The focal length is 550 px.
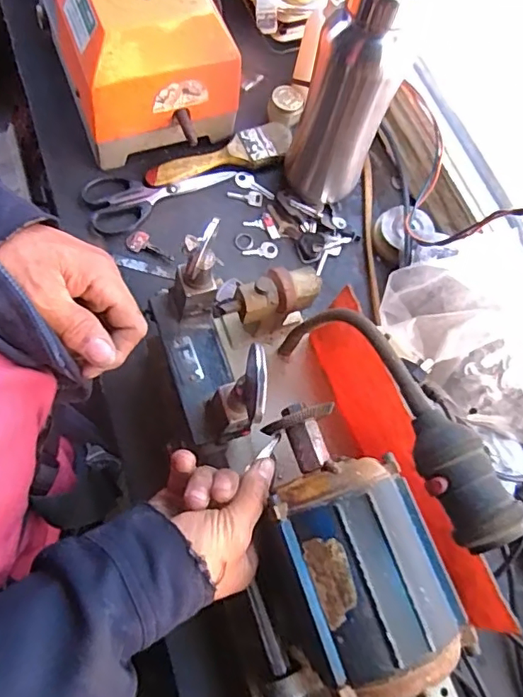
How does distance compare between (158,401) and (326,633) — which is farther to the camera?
(158,401)

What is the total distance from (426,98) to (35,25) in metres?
0.470

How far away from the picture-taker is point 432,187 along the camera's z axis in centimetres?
58.3

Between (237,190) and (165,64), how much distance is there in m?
0.161

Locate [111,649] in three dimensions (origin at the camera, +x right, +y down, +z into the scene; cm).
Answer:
(-7.9, 15.3, 30.1)

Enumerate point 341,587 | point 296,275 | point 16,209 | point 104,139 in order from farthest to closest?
point 104,139, point 296,275, point 341,587, point 16,209

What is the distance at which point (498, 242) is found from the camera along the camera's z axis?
54.2cm

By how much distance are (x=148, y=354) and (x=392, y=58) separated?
0.342m

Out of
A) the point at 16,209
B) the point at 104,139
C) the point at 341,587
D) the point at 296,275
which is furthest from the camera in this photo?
the point at 104,139

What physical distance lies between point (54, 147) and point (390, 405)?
0.434 meters

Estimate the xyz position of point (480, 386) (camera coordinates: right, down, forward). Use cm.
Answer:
(19.6, 3.1, 52.1)

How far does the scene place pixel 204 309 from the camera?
1.458 ft

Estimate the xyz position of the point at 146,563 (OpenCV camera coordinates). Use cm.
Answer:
(-6.7, 12.2, 33.0)

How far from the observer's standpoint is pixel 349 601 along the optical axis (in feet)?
1.158

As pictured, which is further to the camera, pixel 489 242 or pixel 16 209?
pixel 489 242

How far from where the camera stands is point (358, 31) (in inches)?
16.19

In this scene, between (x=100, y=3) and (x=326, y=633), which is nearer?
(x=326, y=633)

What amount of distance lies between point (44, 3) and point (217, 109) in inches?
9.85

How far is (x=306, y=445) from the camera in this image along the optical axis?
0.405 meters

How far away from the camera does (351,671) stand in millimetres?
351

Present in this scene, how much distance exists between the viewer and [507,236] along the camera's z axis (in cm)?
53.5

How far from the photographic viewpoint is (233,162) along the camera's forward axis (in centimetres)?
59.0

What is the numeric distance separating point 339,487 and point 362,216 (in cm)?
34.9
